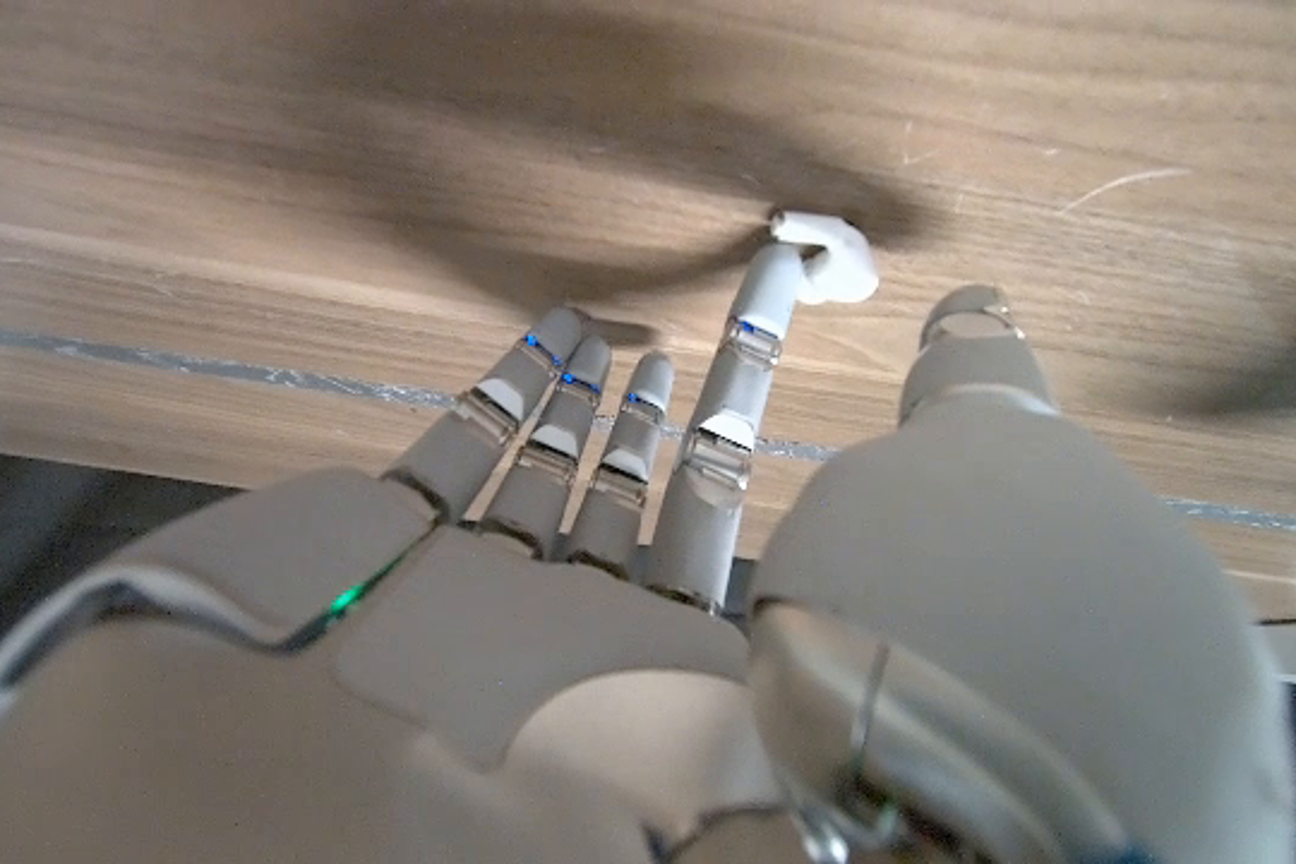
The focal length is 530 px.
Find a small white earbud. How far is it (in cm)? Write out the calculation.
Pixel: (822, 265)
Endpoints: (824, 217), (824, 303)
Span in the image = 303 - 217 = 86 px
Real span ≈ 2.4 cm
Depth = focal length * real span / span in the image = 530 * 2.4 / 86 = 14.8 cm
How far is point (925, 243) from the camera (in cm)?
14.6
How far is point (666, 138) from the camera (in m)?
0.126
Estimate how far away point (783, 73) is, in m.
0.110
